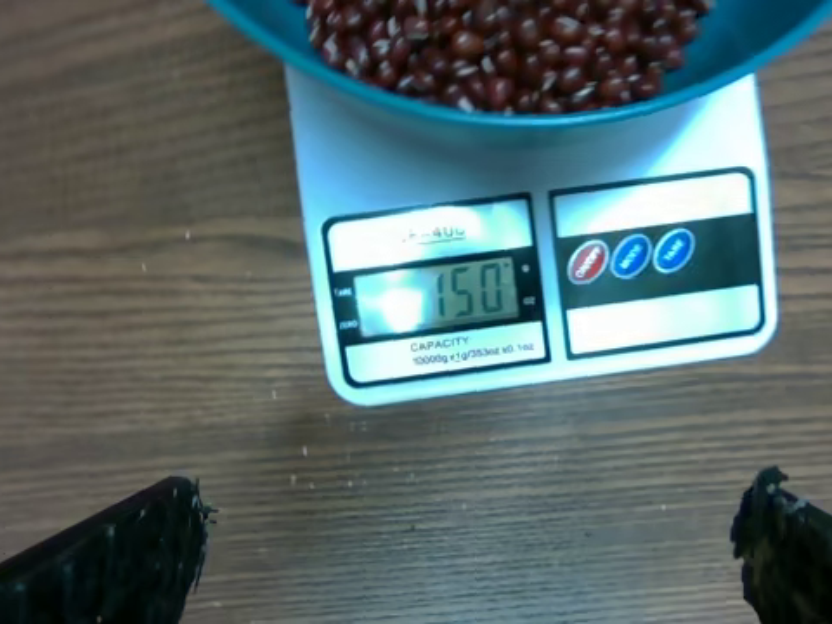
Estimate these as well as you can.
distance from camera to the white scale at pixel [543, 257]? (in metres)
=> Approx. 0.184 metres
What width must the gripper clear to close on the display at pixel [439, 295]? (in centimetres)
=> Approx. 2.0 centimetres
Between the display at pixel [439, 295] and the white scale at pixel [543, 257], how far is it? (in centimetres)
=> Approx. 3.6 centimetres
